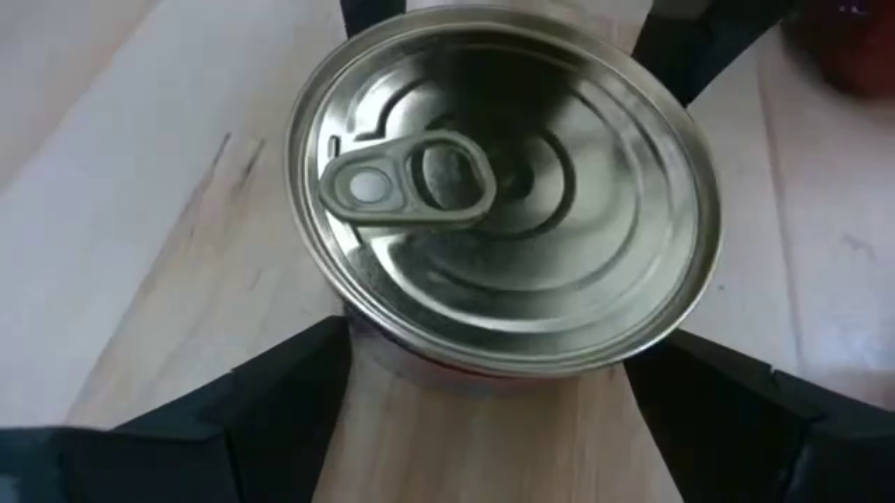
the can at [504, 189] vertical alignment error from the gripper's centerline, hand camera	up by 1.5 in
